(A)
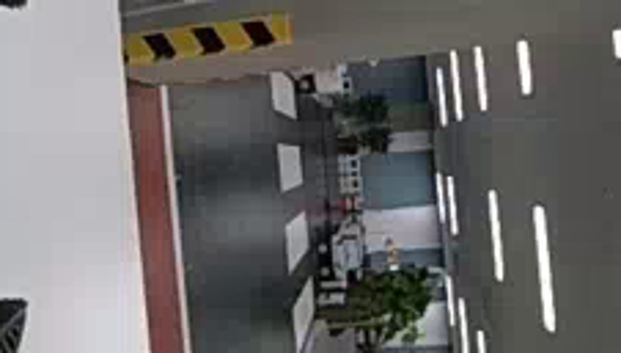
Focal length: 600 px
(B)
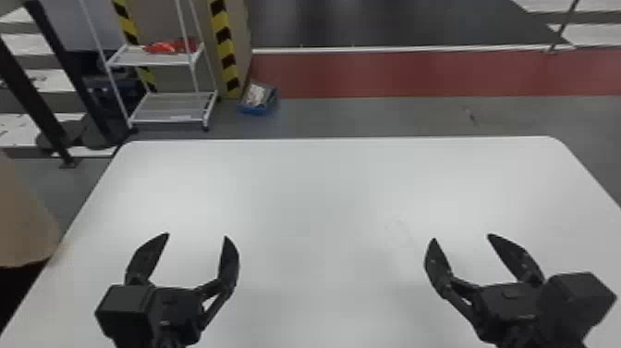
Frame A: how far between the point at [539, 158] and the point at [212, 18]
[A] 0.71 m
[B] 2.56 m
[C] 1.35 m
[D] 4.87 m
D
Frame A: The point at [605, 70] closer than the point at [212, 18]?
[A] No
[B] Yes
A
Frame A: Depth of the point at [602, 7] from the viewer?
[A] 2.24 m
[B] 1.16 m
A
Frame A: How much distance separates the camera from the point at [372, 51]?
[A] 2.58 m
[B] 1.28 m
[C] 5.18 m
A
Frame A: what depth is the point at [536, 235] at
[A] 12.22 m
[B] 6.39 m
B
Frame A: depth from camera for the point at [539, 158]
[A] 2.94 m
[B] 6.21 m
B
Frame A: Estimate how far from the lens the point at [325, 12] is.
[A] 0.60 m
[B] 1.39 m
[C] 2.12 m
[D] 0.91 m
C
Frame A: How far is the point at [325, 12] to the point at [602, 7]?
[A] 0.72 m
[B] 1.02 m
B
